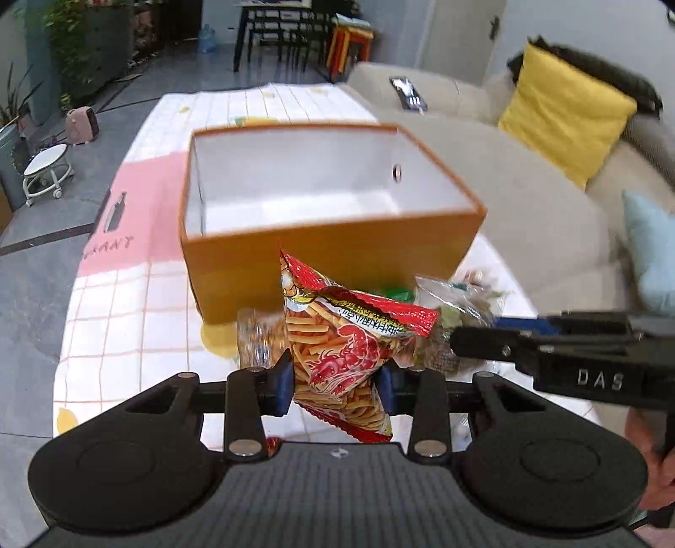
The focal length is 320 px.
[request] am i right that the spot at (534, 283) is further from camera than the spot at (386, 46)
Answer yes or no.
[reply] no
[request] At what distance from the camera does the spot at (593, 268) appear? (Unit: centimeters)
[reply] 48.0 centimeters
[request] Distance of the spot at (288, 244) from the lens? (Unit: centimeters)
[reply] 24.2 centimeters
